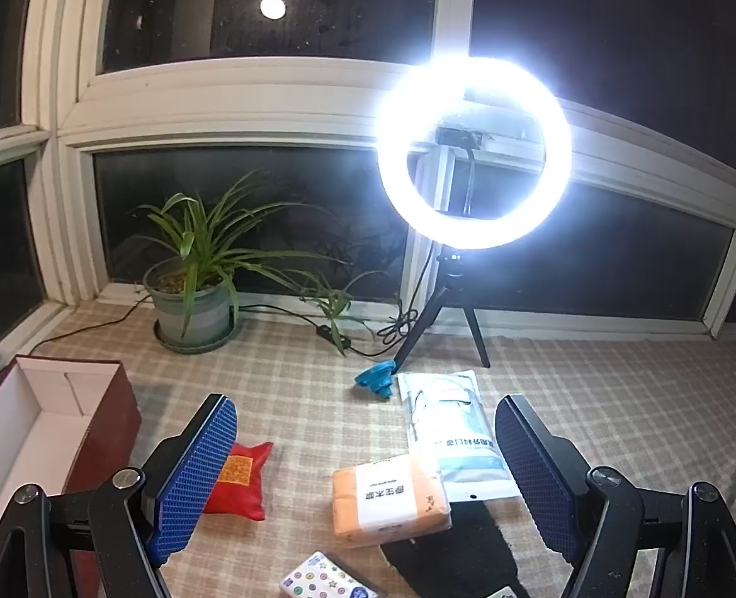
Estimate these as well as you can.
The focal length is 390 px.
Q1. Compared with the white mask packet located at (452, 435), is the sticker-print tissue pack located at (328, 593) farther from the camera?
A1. no

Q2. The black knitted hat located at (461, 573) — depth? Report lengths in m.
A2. around 0.289 meters

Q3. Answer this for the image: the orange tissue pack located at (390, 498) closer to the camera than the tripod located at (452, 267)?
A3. yes

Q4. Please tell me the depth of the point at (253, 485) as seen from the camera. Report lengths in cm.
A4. around 35.2 centimeters

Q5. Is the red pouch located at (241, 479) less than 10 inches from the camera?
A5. no

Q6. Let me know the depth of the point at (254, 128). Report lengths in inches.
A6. around 21.0 inches

